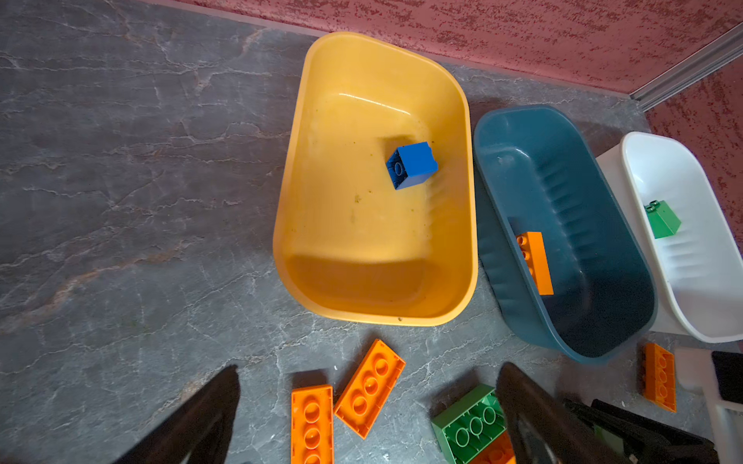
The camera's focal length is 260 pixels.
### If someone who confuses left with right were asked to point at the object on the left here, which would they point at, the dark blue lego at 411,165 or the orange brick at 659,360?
the orange brick

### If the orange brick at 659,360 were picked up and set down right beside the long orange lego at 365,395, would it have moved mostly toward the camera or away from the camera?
toward the camera

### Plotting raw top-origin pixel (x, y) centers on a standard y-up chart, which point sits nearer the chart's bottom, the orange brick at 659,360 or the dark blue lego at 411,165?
the dark blue lego

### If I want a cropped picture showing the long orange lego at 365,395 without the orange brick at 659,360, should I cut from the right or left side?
right

